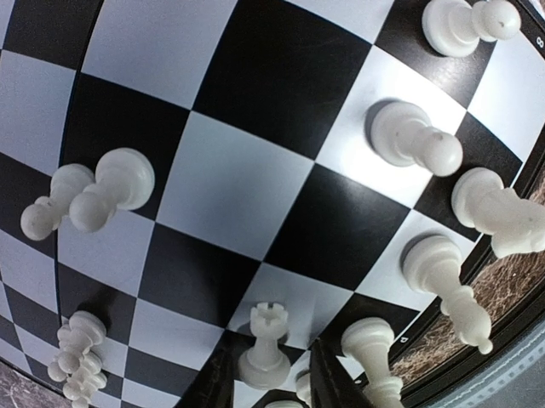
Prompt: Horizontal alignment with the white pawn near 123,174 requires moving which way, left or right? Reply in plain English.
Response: In the photo, the white pawn near 123,174 is found to the left of the gripper.

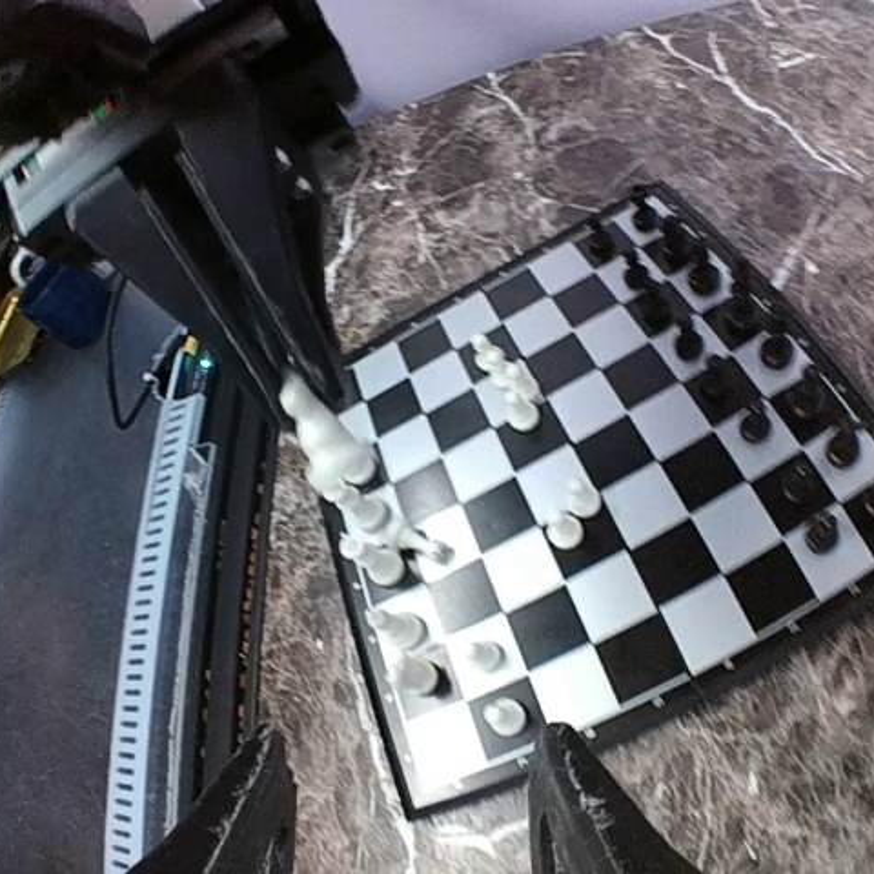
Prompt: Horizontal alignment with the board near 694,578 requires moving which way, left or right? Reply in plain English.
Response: In the photo, the board near 694,578 is found to the right of the gripper.

